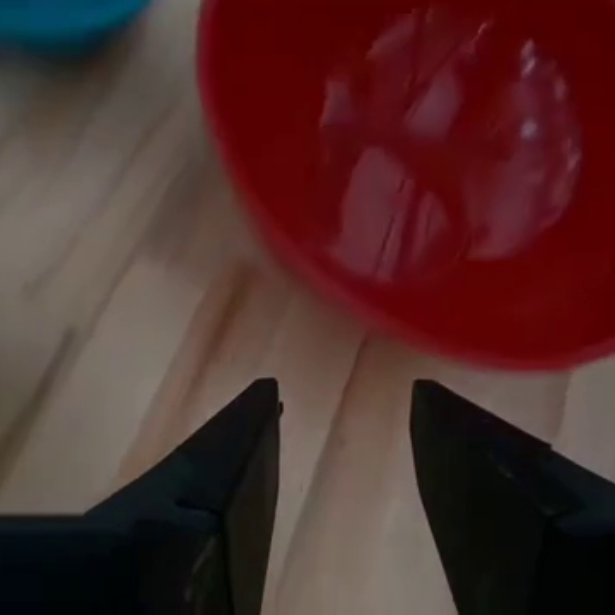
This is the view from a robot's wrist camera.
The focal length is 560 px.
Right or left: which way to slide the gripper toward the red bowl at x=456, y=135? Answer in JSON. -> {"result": "right"}
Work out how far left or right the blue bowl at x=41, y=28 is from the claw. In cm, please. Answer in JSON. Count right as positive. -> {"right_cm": -13.5}
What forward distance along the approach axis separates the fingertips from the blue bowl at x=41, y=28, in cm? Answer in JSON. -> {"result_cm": 19.1}
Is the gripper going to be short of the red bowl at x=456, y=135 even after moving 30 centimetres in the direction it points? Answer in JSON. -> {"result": false}
